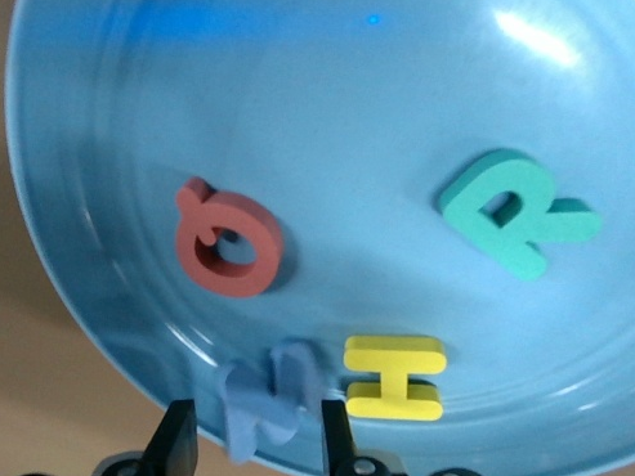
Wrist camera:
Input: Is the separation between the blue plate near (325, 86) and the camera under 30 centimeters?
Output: Yes.
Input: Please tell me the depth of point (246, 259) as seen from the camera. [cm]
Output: Estimated at 14.6 centimeters.
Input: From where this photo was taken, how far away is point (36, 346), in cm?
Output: The camera is 18.3 centimeters from point (36, 346).
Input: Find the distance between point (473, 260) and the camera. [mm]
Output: That's 141 millimeters.
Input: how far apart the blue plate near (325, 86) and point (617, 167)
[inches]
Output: Straight line: 2.9 inches.
